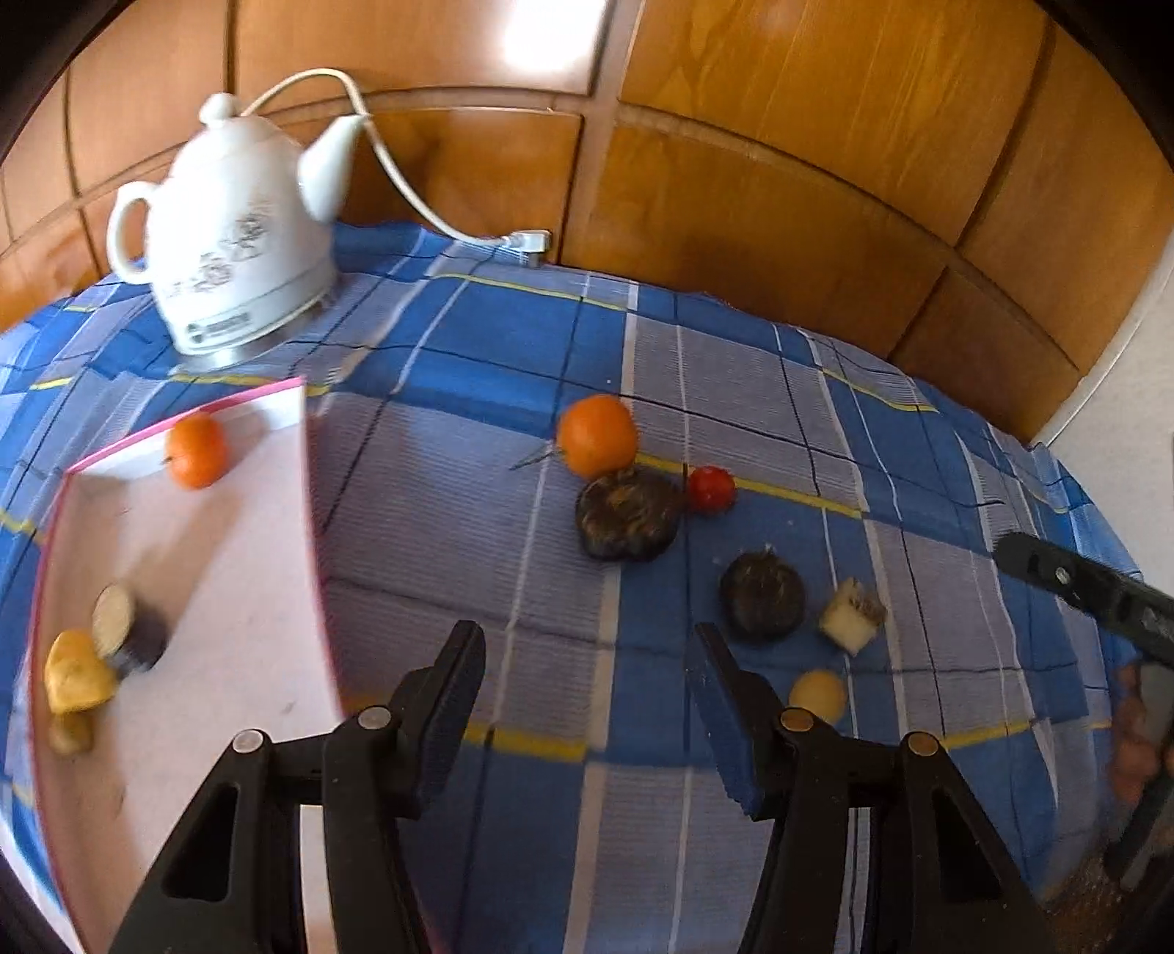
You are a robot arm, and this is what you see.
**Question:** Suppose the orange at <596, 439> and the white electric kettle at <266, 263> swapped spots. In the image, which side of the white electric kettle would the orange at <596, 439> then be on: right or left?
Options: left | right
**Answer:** left

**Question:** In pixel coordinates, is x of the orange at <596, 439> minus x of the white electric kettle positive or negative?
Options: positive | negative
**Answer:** positive

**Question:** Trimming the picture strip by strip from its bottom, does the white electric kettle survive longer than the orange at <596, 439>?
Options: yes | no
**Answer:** yes

